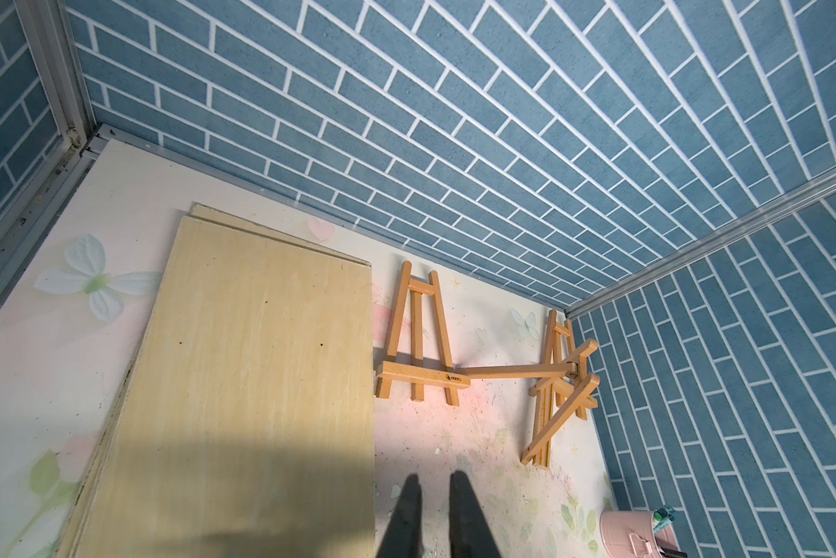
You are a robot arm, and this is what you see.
fingertips to the pale plywood board seen at (239, 463): 40.5 centimetres
